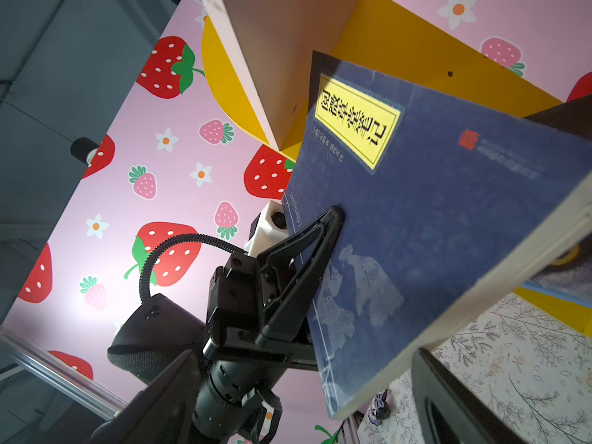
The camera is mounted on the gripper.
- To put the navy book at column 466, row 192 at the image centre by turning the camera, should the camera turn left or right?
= right
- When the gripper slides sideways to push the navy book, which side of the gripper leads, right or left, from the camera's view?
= right
